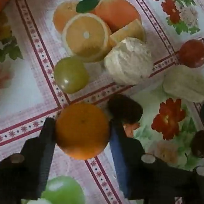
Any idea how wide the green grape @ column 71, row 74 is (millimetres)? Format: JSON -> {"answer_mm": 23}
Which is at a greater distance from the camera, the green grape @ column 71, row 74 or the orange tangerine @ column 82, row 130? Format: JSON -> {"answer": "green grape"}
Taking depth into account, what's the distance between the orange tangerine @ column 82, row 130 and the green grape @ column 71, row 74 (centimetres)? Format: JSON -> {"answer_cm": 3.9}
